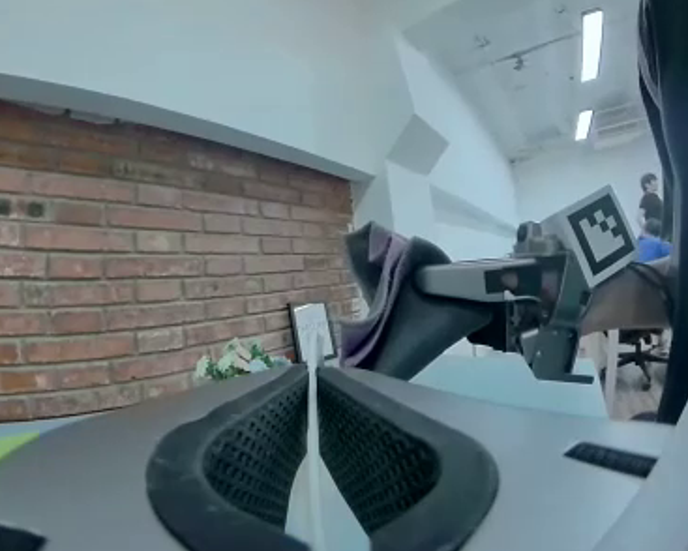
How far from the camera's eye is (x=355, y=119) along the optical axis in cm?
103.3

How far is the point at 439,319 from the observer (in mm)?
247

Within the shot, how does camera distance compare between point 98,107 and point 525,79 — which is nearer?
point 98,107

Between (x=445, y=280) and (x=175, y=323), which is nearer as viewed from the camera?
(x=445, y=280)

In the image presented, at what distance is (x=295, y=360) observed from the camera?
0.895 metres

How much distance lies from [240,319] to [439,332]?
0.651 metres

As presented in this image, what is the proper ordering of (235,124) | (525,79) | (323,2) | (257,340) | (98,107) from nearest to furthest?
(98,107), (235,124), (257,340), (323,2), (525,79)

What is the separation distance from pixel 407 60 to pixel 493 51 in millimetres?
2298

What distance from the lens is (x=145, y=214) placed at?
0.567 m

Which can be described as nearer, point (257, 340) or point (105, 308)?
point (105, 308)

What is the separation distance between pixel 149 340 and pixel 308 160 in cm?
71.2

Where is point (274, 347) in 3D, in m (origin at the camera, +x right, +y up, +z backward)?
(-0.210, -0.227, -0.861)

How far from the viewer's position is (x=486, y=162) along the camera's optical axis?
3.082m

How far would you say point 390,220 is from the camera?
110.1 centimetres

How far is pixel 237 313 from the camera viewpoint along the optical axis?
76.5cm

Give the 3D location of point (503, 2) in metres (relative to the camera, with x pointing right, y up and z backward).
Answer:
(0.784, 1.189, -0.862)

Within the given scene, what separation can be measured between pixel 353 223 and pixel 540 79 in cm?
367.9

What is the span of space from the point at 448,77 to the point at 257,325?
121.01 inches

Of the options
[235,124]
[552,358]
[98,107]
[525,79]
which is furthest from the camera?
[525,79]

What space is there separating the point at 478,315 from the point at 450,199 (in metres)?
1.854

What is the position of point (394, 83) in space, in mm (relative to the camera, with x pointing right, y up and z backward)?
(229, 781, -1004)

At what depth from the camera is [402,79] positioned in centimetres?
98.3

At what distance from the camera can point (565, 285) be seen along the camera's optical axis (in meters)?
0.204
